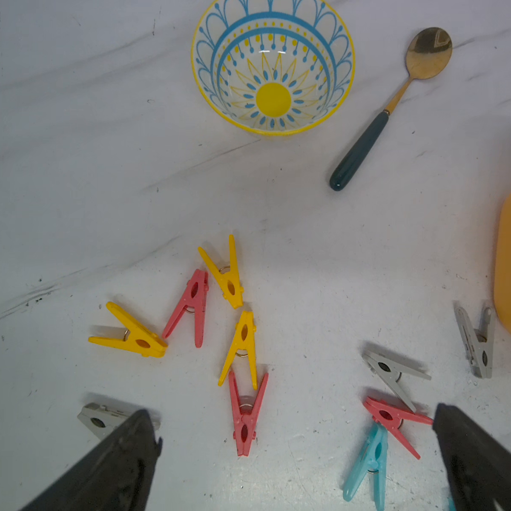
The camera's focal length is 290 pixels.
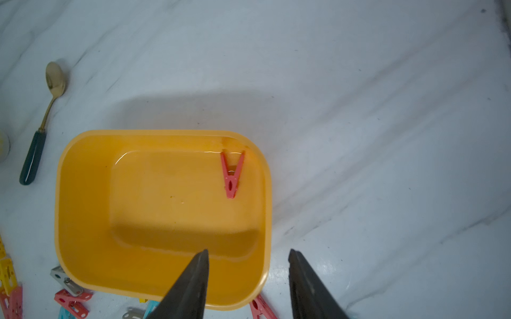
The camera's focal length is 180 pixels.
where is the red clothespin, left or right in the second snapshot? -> left
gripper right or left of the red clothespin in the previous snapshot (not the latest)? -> left
